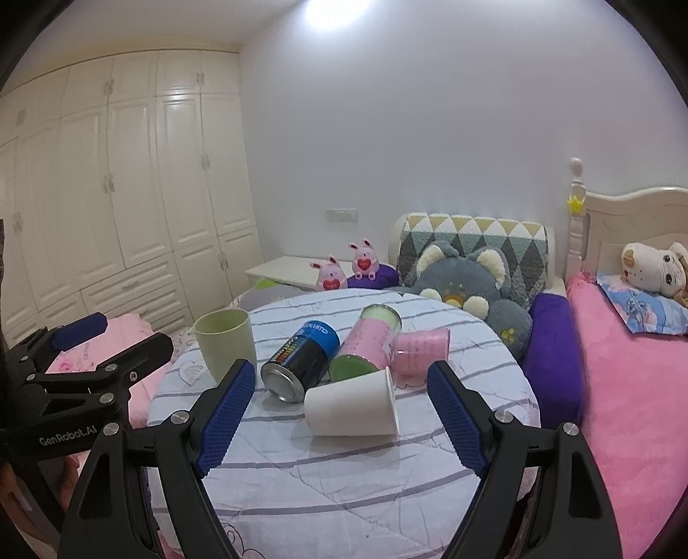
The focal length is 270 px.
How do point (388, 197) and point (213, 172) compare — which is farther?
point (213, 172)

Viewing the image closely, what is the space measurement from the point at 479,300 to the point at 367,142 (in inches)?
39.45

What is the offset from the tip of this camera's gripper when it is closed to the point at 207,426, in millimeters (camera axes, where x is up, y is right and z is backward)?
(-4, -42, 62)

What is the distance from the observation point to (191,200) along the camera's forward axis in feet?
5.42

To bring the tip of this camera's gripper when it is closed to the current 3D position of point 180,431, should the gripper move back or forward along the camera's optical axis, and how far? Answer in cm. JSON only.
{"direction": "back", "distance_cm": 6.7}

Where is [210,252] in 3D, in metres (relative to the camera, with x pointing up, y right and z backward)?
(0.321, -0.991, -1.856)

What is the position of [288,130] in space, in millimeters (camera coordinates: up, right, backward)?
(1113, -349, -1541)

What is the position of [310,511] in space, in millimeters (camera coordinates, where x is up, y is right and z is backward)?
(-183, -24, -167)

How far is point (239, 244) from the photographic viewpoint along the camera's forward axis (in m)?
2.04

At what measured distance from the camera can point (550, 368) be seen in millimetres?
441

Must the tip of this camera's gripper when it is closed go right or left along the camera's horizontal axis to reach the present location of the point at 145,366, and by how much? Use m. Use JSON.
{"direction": "left", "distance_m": 0.102}

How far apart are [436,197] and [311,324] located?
1059 millimetres

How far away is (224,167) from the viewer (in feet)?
5.86

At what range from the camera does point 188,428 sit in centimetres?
6.5

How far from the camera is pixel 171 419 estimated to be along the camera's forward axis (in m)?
0.07

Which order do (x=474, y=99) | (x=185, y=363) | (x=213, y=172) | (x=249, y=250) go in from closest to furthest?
1. (x=185, y=363)
2. (x=474, y=99)
3. (x=213, y=172)
4. (x=249, y=250)

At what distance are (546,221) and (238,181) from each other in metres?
2.09

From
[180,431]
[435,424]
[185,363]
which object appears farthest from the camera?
[185,363]

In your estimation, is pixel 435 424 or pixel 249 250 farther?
pixel 249 250

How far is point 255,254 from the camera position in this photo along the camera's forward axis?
85.36 inches

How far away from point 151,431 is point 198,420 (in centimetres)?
1.9

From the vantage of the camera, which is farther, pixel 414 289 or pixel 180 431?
pixel 414 289

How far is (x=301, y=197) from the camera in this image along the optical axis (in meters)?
1.70

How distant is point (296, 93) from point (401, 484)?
6.351 feet

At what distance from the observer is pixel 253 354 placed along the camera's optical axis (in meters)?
0.33

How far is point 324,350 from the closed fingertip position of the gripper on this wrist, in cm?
21.3

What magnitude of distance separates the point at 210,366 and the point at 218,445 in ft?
0.89
